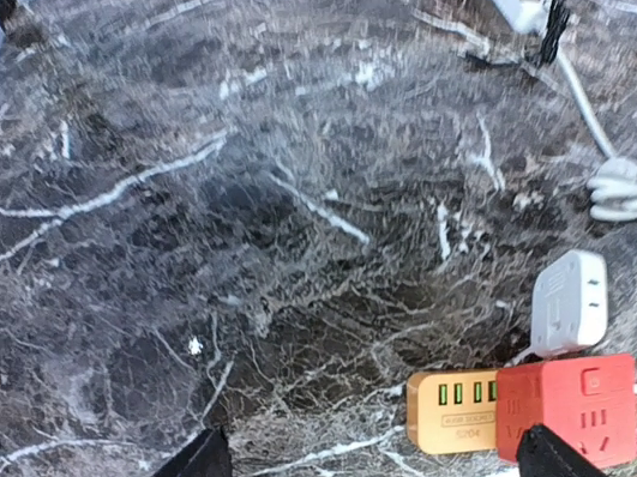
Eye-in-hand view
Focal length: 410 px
(1) Which side of the red cube socket is its near side to the gripper, right or left, as the camera sees it?
Solution: Left.
(2) Suppose the white adapter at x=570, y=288 gets carried past the orange USB power strip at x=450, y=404 to its far side. Would it go left or right across the image?
Solution: Left.
(3) From the camera's view, which side of the gripper, right or left, is opposite the side the red cube socket is on?
Solution: Left.
(4) Were the photo reflected across its vertical midline, where would the white adapter end up, right or left?
Solution: Left.
(5) If this photo were rotated 180 degrees, would the orange USB power strip end up left of centre?
Solution: Yes.
